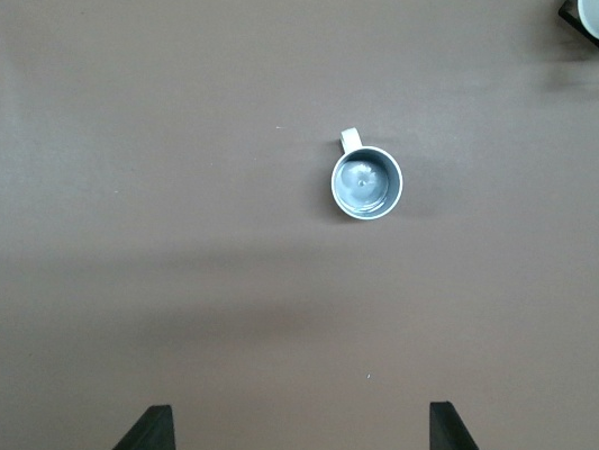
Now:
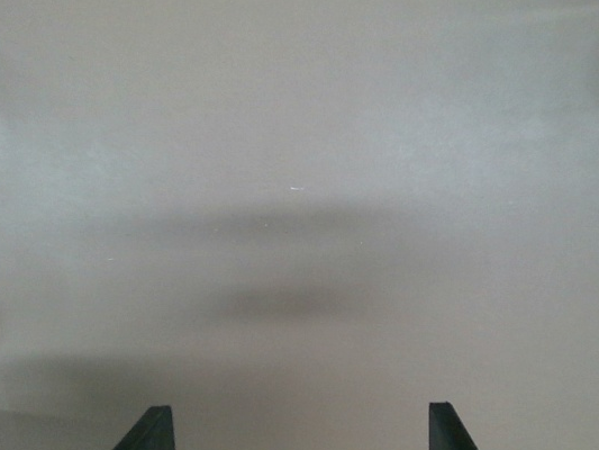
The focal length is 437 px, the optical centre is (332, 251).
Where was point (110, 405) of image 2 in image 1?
[114, 331]
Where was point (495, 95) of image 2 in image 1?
[440, 51]
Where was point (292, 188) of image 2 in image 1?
[277, 129]
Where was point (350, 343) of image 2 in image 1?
[327, 262]
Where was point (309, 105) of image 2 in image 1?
[290, 59]
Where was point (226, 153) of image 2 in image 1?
[220, 100]
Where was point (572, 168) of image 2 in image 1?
[502, 110]
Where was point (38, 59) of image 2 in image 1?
[50, 17]
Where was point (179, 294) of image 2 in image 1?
[178, 225]
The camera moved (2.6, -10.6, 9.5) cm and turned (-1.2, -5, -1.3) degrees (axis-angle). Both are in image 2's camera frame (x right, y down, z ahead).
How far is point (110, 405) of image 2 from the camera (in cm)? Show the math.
In image 1: (114, 331)
Lens distortion: small
Without the rotation = (114, 331) rotated by (1.2, 5, 1.3) degrees = (159, 314)
Shift in y = 314 - 405 = -91 px
Pixels from centre = 314 - 251 = 63 px
Depth = (focal length · move down - pixels from centre · move ahead) / shift = (437 · (-10.6) - 63 · 9.5) / (-91) = (-4632.2 - 598.5) / (-91) = -5230.7 / (-91) = 57.5 cm
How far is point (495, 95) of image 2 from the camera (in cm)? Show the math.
In image 1: (440, 51)
Lens distortion: small
Without the rotation = (440, 51) rotated by (1.2, 5, 1.3) degrees = (488, 37)
Shift in y = 37 - 95 = -58 px
Pixels from centre = 37 - 251 = -214 px
Depth = (focal length · move down - pixels from centre · move ahead) / shift = (437 · (-10.6) - (-214) · 9.5) / (-58) = (-4632.2 - (-2033)) / (-58) = -2599.2 / (-58) = 44.8 cm
